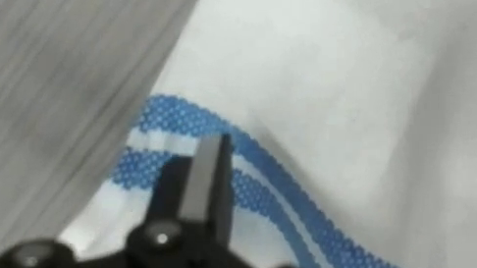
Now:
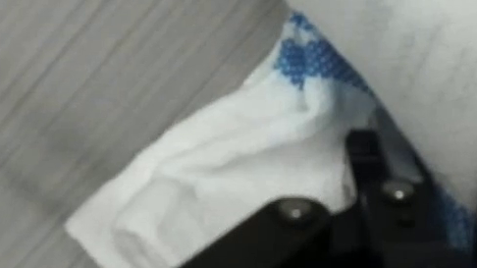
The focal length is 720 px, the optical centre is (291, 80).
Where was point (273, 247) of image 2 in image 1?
on the gripper
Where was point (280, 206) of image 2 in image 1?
on the gripper
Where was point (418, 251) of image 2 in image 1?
on the gripper
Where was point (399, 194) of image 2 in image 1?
on the gripper
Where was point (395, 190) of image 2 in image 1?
on the gripper
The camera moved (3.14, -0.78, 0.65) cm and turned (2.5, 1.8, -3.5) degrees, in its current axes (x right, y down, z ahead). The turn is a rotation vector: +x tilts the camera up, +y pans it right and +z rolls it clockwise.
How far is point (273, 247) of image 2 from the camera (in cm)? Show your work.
In image 1: it moves with the camera, so can't triangulate
Estimated depth ≈ 11.0 cm
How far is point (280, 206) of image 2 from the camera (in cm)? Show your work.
In image 1: it moves with the camera, so can't triangulate
Estimated depth ≈ 12.1 cm
